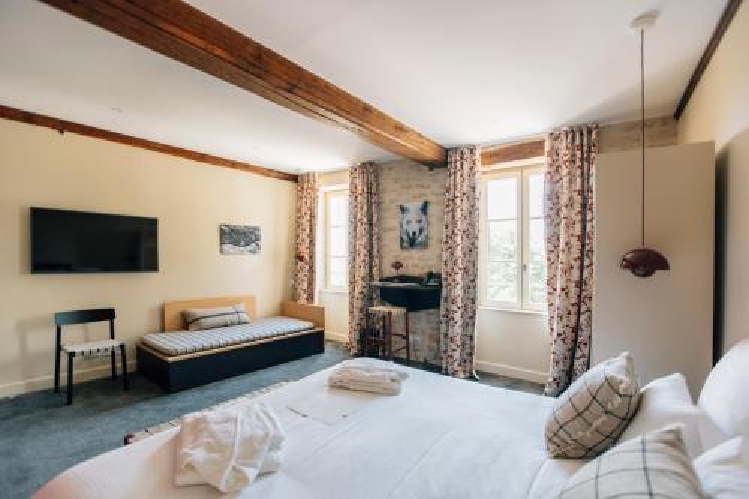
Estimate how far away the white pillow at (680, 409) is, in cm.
124.1
